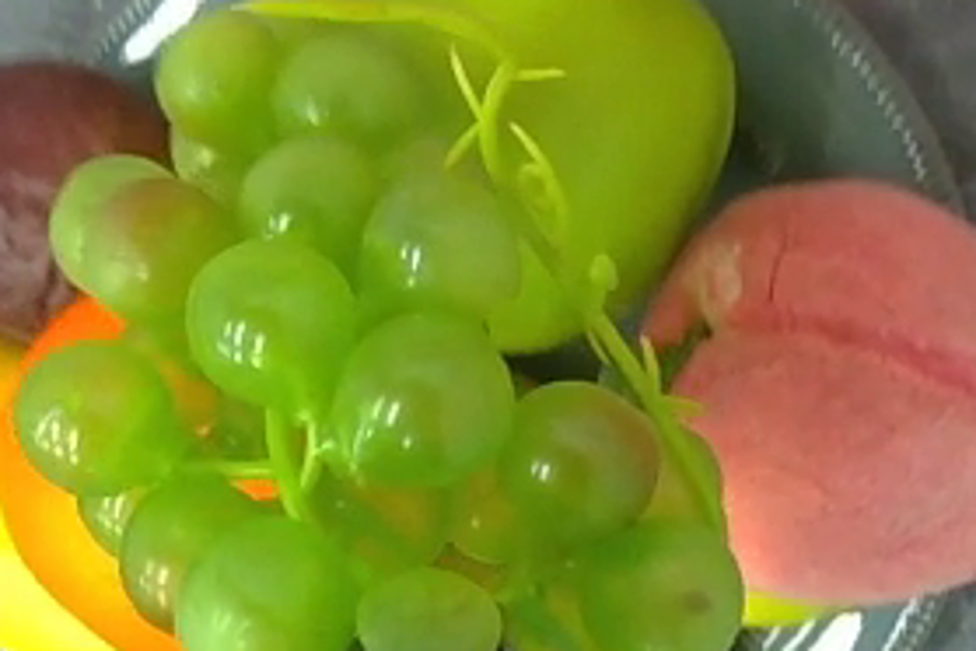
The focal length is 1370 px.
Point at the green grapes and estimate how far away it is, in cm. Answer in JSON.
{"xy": [344, 421], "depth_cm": 14.0}
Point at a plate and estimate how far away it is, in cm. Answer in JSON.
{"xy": [879, 82], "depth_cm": 25.6}
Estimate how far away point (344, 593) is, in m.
0.139
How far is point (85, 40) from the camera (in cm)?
32.4
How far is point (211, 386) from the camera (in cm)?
15.9
